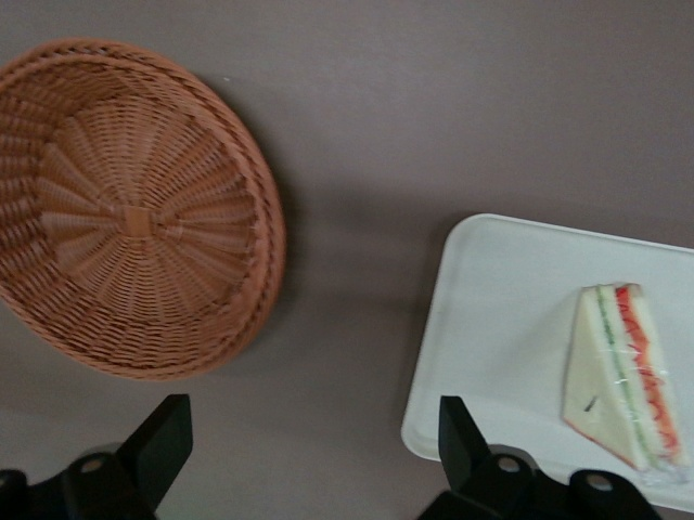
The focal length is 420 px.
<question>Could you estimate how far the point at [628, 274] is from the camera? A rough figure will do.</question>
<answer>around 37 cm</answer>
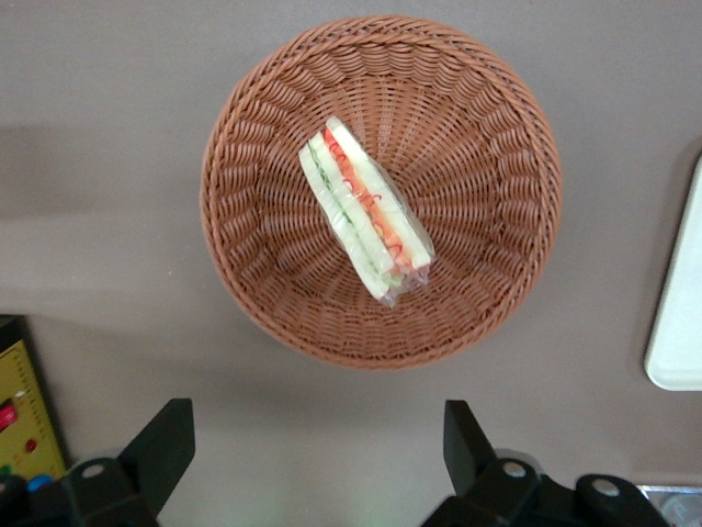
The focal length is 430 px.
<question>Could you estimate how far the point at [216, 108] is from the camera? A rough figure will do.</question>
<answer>around 37 cm</answer>
